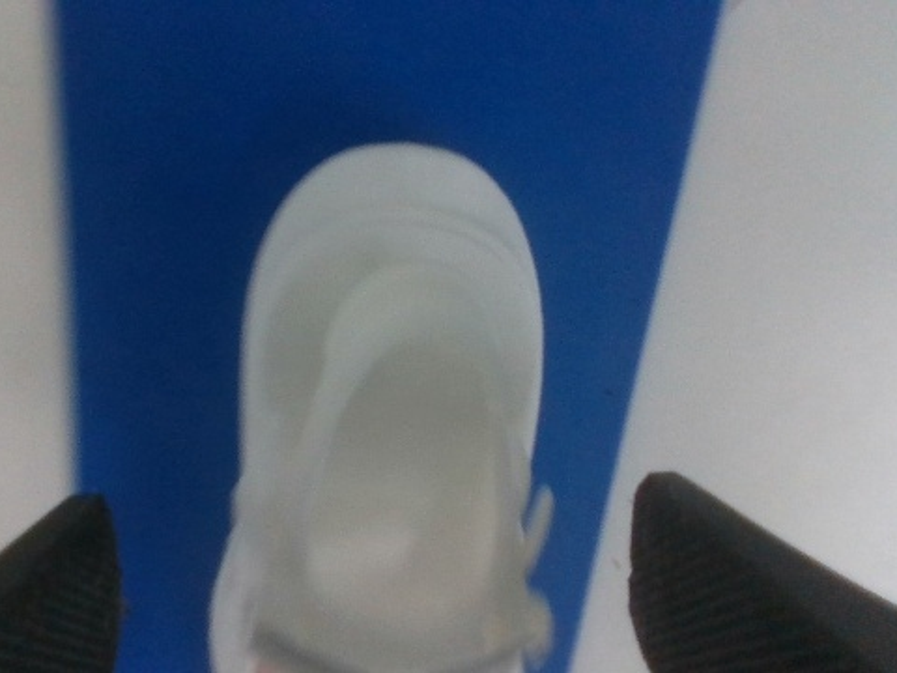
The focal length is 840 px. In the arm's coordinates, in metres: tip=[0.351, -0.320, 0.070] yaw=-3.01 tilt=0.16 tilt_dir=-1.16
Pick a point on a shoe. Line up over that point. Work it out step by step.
Shoe: pixel (389, 430)
Spot straight below the gripper: (388, 465)
Gap right in the image ≈ 0.000 m
Gap up in the image ≈ 0.007 m
Image right, in the arm's axes = (cos(yaw), sin(yaw)) = (cos(-3.01), sin(-3.01)) = (-0.991, -0.131)
Image up, in the arm's axes = (-sin(yaw), cos(yaw)) = (0.131, -0.991)
Move = gap right × image right + gap up × image up = 0.000 × (-0.991, -0.131) + 0.007 × (0.131, -0.991) = (0.001, -0.007) m
New position = tip + move = (0.351, -0.320) + (0.001, -0.007) = (0.352, -0.327) m
Length of the move = √(0.001² + (-0.007)²) = 0.007 m
Lined up before the move (within 0.02 m)? 0.007 < 0.02, so yes
